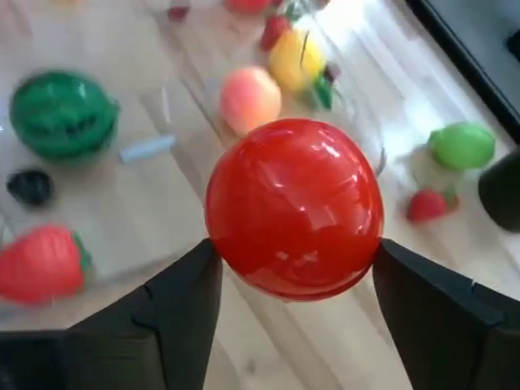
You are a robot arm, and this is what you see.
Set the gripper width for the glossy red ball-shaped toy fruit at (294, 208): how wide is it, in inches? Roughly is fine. Roughly 2 inches.
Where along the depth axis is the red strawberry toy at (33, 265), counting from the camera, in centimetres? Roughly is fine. Roughly 18 centimetres.
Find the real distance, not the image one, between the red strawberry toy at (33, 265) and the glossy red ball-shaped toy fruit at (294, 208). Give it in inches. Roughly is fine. Roughly 7 inches.
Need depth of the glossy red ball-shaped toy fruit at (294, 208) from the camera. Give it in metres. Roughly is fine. Roughly 0.09 metres.
